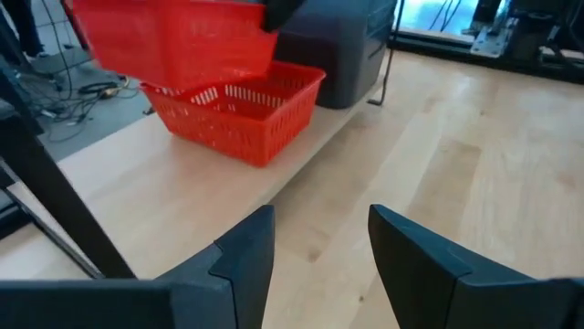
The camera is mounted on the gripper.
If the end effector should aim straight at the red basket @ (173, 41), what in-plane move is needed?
82 mm to the left, then 66 mm up
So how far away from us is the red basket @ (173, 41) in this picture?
approx. 174 mm
